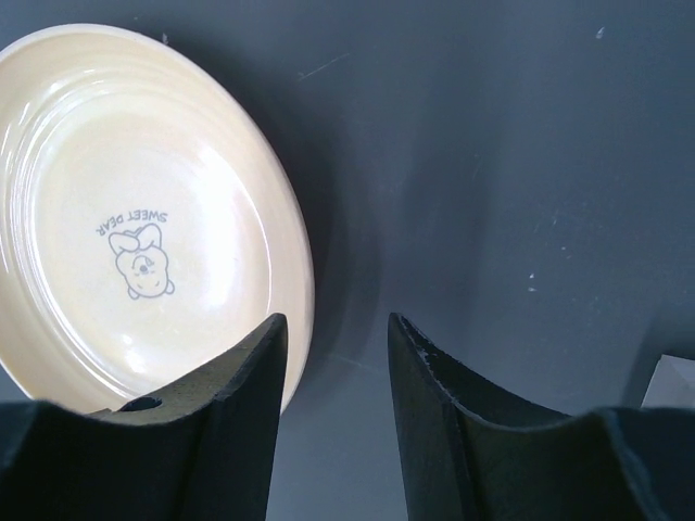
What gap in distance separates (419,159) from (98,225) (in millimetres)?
155

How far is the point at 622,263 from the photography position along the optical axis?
149 millimetres

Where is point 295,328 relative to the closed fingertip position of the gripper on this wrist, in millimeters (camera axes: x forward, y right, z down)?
(21, -17, 5)

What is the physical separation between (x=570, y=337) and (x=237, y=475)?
13.4 centimetres

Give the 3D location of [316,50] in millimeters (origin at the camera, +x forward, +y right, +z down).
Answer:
(163, -12, -82)

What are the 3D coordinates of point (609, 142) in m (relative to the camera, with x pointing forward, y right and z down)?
(0.141, 0.088, -0.041)

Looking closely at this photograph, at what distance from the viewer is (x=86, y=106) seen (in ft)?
0.603

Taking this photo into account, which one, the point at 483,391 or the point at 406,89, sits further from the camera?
the point at 406,89

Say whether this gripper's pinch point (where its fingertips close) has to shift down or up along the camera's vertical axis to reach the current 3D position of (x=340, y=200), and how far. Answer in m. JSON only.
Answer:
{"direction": "up", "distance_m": 0.046}

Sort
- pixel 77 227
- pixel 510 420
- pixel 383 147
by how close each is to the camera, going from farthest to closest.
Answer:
pixel 77 227
pixel 383 147
pixel 510 420

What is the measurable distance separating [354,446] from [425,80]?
0.163 metres

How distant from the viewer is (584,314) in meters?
0.157

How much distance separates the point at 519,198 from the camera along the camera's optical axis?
15.4 centimetres

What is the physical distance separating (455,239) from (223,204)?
0.318 ft

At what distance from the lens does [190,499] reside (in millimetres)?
61

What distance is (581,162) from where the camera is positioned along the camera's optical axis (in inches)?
5.71

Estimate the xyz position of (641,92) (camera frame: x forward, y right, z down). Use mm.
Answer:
(135, 94, -55)

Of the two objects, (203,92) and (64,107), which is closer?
(203,92)

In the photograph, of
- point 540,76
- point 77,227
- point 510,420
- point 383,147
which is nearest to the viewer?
point 510,420

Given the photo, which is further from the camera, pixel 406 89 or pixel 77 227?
pixel 77 227

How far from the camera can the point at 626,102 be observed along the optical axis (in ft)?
0.450

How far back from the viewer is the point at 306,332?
0.165m

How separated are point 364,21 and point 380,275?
9.7 cm

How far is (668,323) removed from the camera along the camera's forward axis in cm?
14.9

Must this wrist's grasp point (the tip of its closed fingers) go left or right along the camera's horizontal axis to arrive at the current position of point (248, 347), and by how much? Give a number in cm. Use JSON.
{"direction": "left", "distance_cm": 2.1}

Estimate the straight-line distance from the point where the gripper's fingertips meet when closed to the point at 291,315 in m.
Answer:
0.031

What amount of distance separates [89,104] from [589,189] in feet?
0.669
